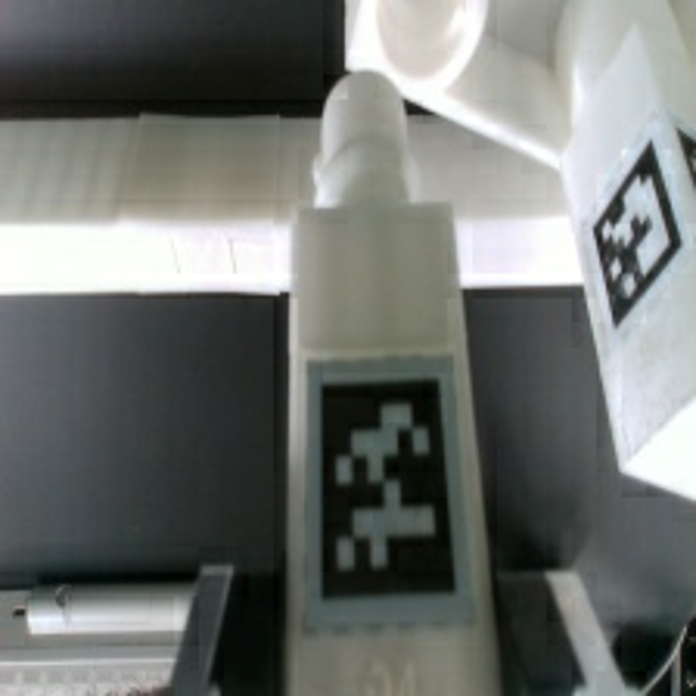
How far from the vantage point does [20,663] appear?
366 mm

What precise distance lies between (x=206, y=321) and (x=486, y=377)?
14.6 centimetres

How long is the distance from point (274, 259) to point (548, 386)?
0.168m

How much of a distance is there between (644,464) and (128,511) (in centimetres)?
31.1

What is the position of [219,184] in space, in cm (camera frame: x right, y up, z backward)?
(-4.7, 3.1, -17.1)

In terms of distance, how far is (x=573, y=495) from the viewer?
32.9 cm

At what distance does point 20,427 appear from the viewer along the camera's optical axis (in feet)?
0.929

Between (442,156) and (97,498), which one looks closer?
(442,156)

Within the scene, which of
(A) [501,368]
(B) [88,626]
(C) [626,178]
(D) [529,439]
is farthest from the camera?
(B) [88,626]

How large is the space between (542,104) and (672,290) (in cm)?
5.9

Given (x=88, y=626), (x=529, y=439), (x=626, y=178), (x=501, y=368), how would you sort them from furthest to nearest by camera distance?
(x=88, y=626), (x=529, y=439), (x=501, y=368), (x=626, y=178)

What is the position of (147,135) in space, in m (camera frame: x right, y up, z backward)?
(-0.074, 0.042, -0.178)

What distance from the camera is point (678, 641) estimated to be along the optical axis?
467 millimetres

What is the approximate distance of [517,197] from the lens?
0.552 feet

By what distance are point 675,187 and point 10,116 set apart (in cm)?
21.4

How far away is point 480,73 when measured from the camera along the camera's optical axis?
15.3 centimetres

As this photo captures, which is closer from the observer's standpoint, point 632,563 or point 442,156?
point 442,156

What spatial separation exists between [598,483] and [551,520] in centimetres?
3.7

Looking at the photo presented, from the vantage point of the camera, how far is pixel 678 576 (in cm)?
40.0

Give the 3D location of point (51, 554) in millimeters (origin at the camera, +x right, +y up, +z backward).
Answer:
(-222, -88, -363)

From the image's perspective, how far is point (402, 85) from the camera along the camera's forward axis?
141 millimetres

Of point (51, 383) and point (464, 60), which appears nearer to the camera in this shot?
point (464, 60)

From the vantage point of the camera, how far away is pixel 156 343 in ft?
0.812
